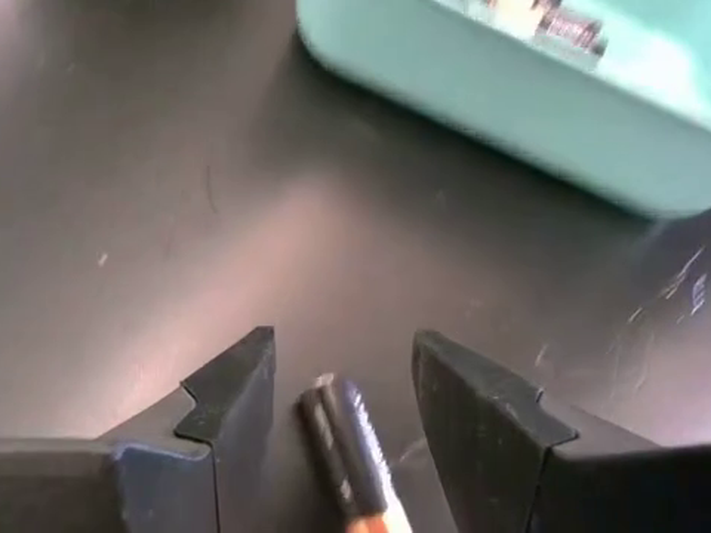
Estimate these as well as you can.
How far vertically does the teal tray at column 642, row 123 sit from the gripper's forward line, in the gripper's own frame?
(A) 5 centimetres up
(B) 5 centimetres down
(A)
Say the depth of the teal tray at column 642, row 123.
(A) 17 centimetres
(B) 52 centimetres
(C) 30 centimetres
(D) 10 centimetres
(A)
If I wanted my jaws lined up with the teal tray at column 642, row 123, how far would I slide sideways?
(A) 11 centimetres to the left
(B) 11 centimetres to the right
(B)
